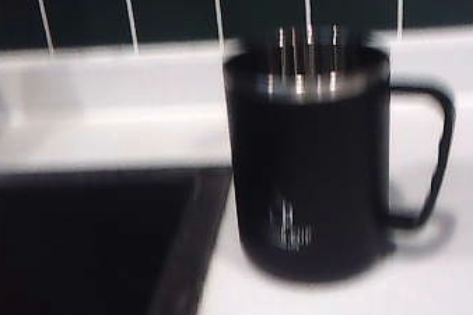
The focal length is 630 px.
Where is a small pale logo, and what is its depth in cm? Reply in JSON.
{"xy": [290, 235], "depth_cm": 32.1}
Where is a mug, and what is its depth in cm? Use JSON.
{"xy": [309, 94], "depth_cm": 28.9}
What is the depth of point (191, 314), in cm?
31.5
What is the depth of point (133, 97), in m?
0.57
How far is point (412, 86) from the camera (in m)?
0.30
